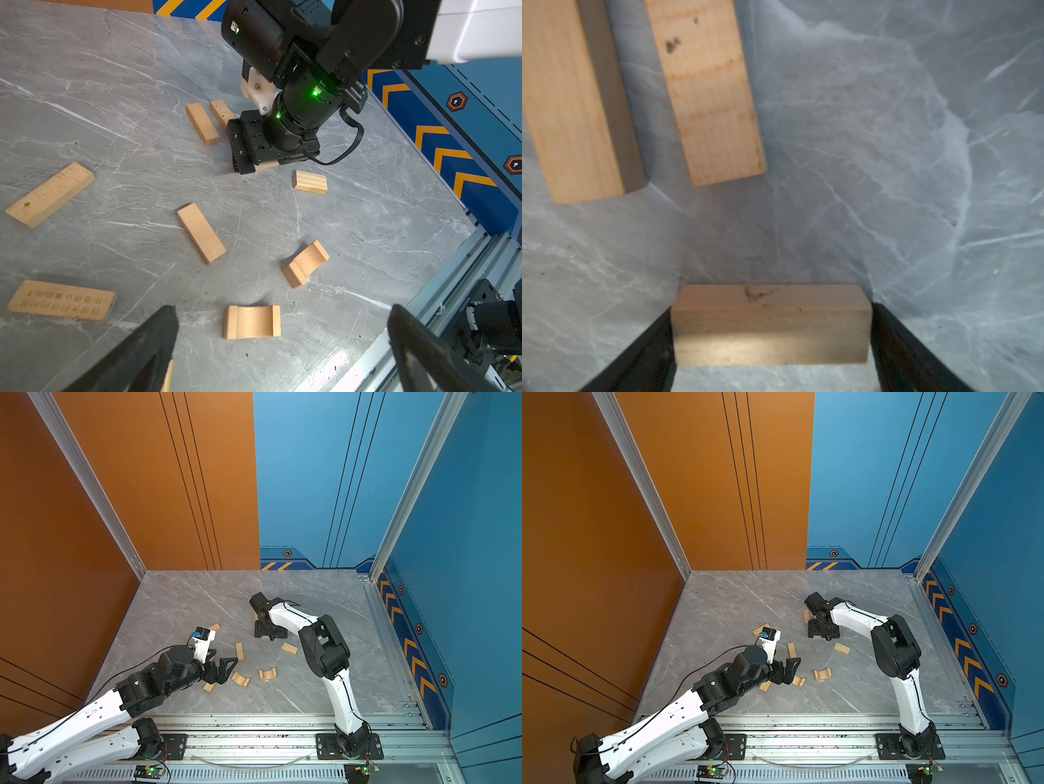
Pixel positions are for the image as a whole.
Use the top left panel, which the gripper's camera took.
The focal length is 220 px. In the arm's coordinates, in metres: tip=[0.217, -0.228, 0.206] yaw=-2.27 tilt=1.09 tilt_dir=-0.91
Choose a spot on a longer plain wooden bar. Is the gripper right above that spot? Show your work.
Longer plain wooden bar: pixel (201, 233)
Spot straight below the gripper: (218, 337)
Gap right in the image ≈ -0.039 m
Gap up in the image ≈ 0.103 m
Image right, in the arm's axes = (cos(yaw), sin(yaw)) = (cos(-2.27), sin(-2.27)) = (-0.644, -0.765)
Image up, in the arm's axes = (-sin(yaw), cos(yaw)) = (0.765, -0.644)
Move = gap right × image right + gap up × image up = -0.039 × (-0.644, -0.765) + 0.103 × (0.765, -0.644) = (0.104, -0.036) m
Target = tip + move = (0.217, -0.228) + (0.104, -0.036) = (0.321, -0.264) m
Distance to move = √(0.104² + (-0.036)²) = 0.110 m
Lined up (within 0.02 m)? 0.110 ≥ 0.02, so no
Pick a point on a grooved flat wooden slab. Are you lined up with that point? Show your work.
Grooved flat wooden slab: pixel (310, 182)
Spot straight below the gripper: (218, 337)
Gap right in the image ≈ 0.123 m
Gap up in the image ≈ 0.214 m
Image right, in the arm's axes = (cos(yaw), sin(yaw)) = (cos(-2.27), sin(-2.27)) = (-0.644, -0.765)
Image up, in the arm's axes = (-sin(yaw), cos(yaw)) = (0.765, -0.644)
Move = gap right × image right + gap up × image up = 0.123 × (-0.644, -0.765) + 0.214 × (0.765, -0.644) = (0.084, -0.232) m
Target = tip + move = (0.217, -0.228) + (0.084, -0.232) = (0.301, -0.460) m
Distance to move = √(0.084² + (-0.232)²) = 0.247 m
Lined up (within 0.02 m)? 0.247 ≥ 0.02, so no
